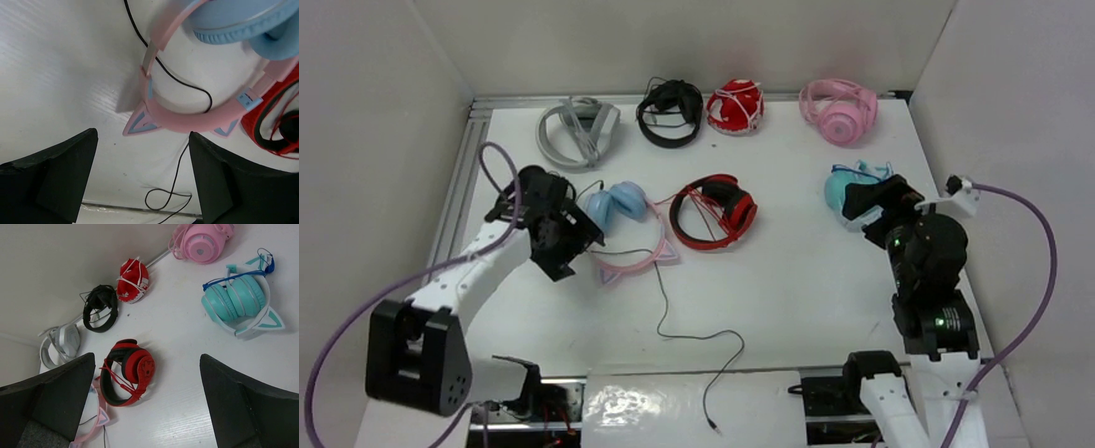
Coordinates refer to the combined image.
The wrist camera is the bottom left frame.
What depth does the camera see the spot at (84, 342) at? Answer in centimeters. Around 73.4 cm.
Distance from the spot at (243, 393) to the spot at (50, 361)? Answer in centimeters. It's about 81.3 cm.
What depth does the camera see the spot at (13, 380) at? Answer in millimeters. I'd say 839 mm.
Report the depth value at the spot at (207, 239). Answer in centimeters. I'd say 44.1 cm.
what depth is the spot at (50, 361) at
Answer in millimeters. Close to 744 mm.
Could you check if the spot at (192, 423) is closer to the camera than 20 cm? No.
